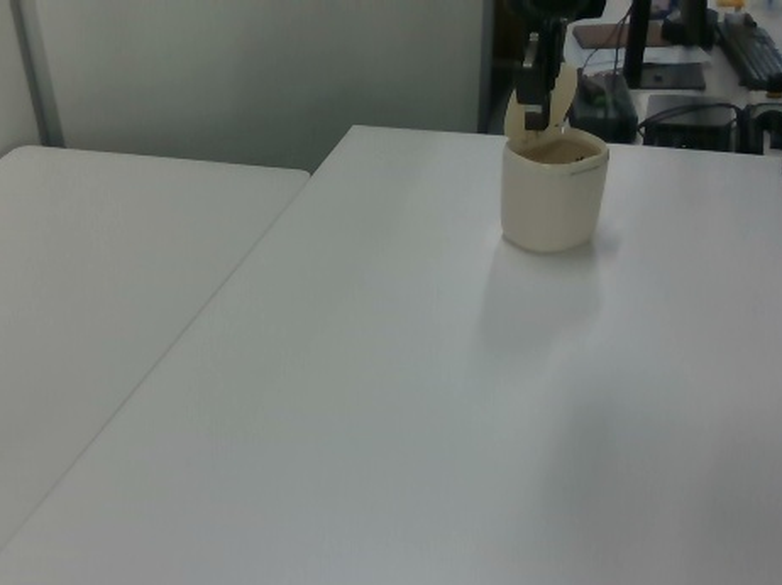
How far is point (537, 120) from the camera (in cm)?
106.0
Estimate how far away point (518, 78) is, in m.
0.999
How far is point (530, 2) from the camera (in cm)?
96.9
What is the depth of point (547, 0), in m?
0.962
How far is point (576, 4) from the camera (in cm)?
97.2
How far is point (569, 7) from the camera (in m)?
0.969
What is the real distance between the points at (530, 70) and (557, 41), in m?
0.047
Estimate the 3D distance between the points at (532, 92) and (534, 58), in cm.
4.8
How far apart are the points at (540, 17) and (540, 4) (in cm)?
1.3
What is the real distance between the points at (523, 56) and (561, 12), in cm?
6.2
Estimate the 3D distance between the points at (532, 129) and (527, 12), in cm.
13.0
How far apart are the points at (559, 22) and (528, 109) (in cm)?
8.6
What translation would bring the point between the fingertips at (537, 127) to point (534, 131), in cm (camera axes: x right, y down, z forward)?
-0.5, 0.6, -0.8
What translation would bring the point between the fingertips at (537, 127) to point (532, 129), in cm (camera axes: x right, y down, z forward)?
-0.9, 0.5, -1.4
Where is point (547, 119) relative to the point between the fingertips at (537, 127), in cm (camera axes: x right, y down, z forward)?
0.7, -0.5, -1.5
